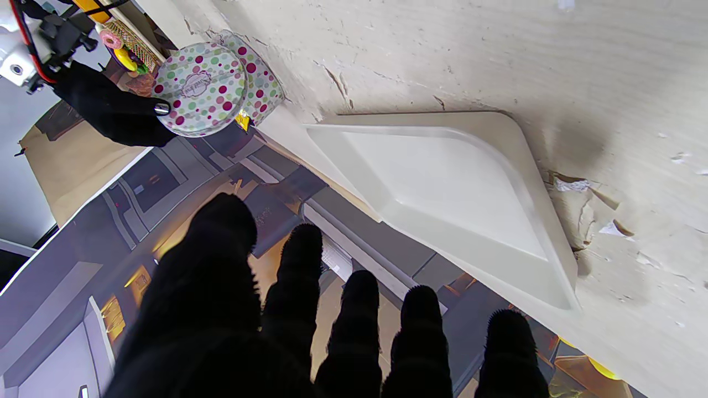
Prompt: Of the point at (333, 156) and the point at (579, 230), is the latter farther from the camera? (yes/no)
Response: No

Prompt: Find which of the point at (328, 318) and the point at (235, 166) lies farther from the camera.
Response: The point at (235, 166)

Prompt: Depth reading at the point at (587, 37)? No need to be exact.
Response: 129 mm

